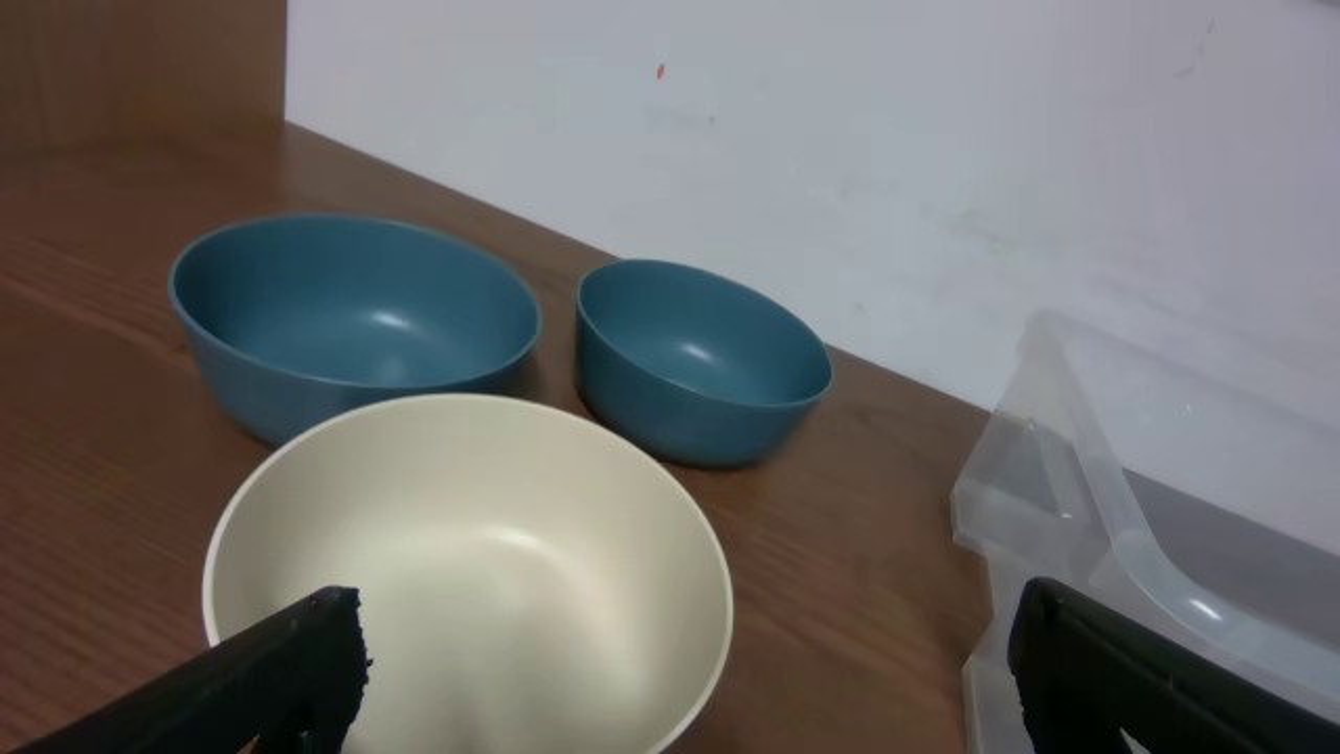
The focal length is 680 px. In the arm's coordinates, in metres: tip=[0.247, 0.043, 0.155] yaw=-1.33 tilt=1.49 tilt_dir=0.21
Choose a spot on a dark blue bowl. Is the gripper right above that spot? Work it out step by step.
Dark blue bowl: at (350, 313)
Spot straight below the gripper: below the image
Offset right in the image ≈ -0.151 m
Offset up in the image ≈ 0.300 m
Image right, in the arm's axes = (cos(yaw), sin(yaw)) = (cos(-1.33), sin(-1.33)) = (0.238, -0.971)
Image up, in the arm's axes = (-sin(yaw), cos(yaw)) = (0.971, 0.238)
Move = offset right × image right + offset up × image up = -0.151 × (0.238, -0.971) + 0.300 × (0.971, 0.238) = (0.255, 0.218) m
Goal = tip + move = (0.247, 0.043) + (0.255, 0.218) = (0.502, 0.261) m
Length of the move = √(0.255² + 0.218²) = 0.335 m
Lined up (within 0.02 m)? 0.335 ≥ 0.02, so no
